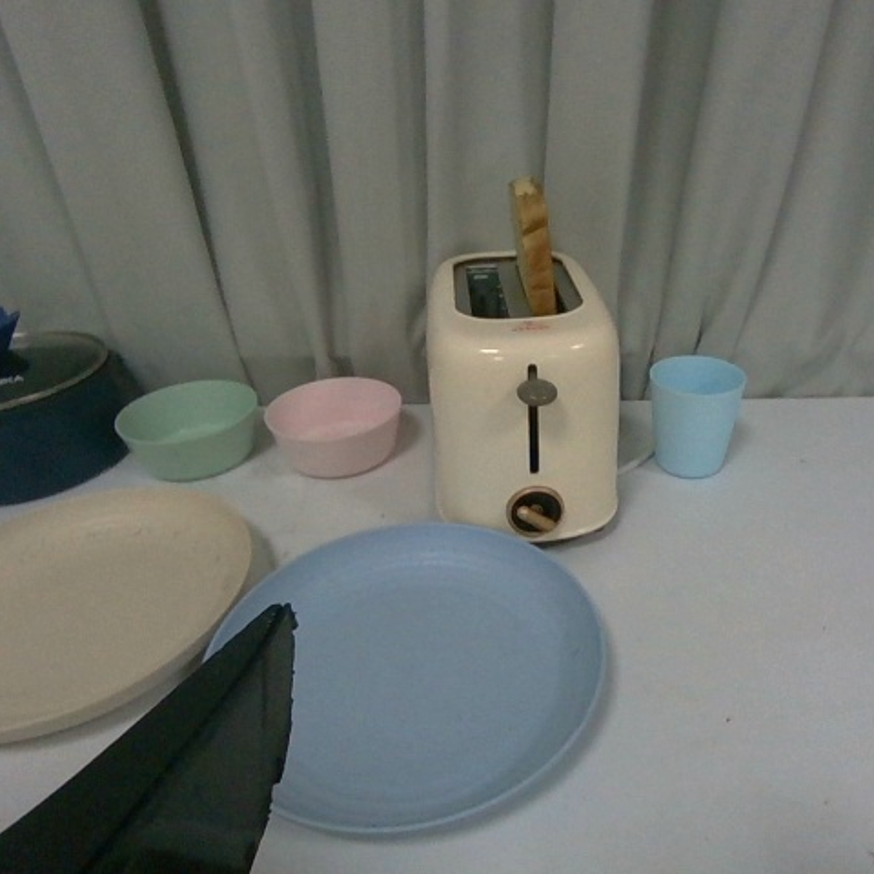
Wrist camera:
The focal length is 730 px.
Measure the sideways offset of the blue plate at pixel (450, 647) from the jaws. Round it.
=> 4cm to the left
How far ahead along the tool axis is the blue plate from the TCP? Round it.
=> 24cm
Is the toaster less than 60cm from where the fingers end?
=> Yes
